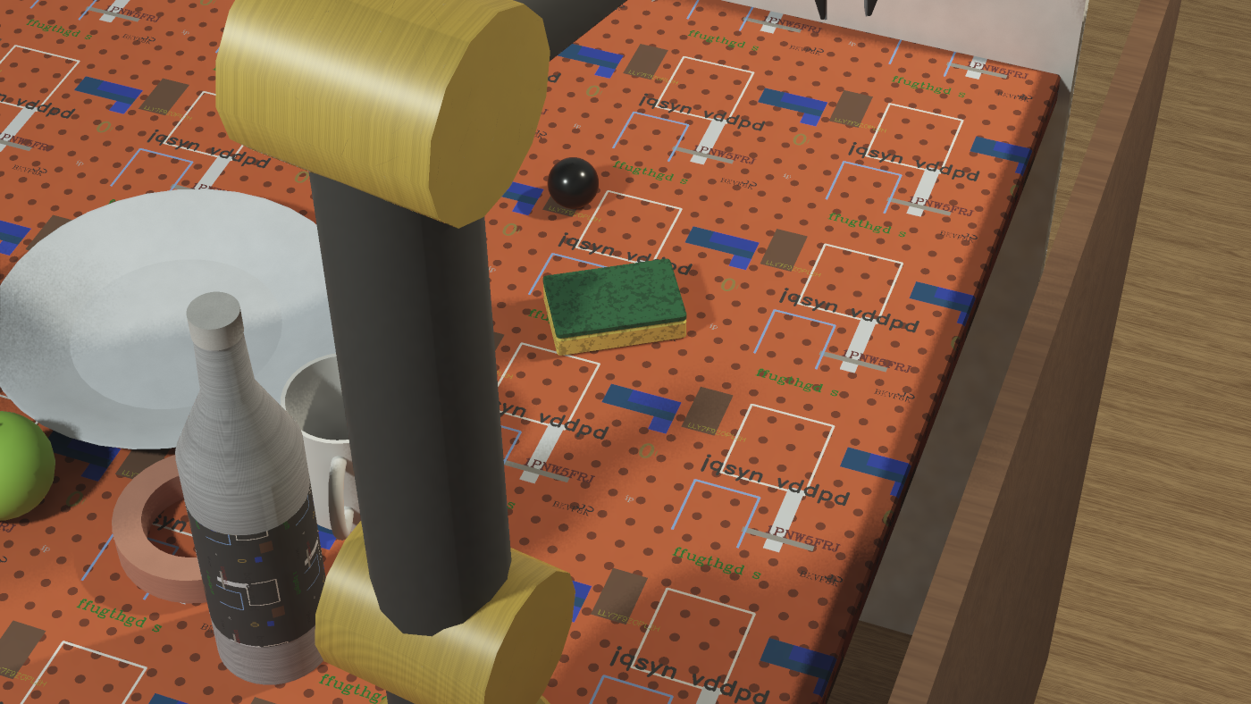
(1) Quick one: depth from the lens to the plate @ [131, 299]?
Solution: roughly 1.73m
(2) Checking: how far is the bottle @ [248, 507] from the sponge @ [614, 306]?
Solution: roughly 0.41m
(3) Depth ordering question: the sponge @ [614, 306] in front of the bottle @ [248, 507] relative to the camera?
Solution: no
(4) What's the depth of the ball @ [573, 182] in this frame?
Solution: roughly 1.77m
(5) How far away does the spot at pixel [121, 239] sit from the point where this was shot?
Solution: roughly 1.76m
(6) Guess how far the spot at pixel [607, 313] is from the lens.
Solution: roughly 1.69m
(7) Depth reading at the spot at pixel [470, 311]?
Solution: roughly 1.10m
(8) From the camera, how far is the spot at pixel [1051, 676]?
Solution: roughly 2.45m
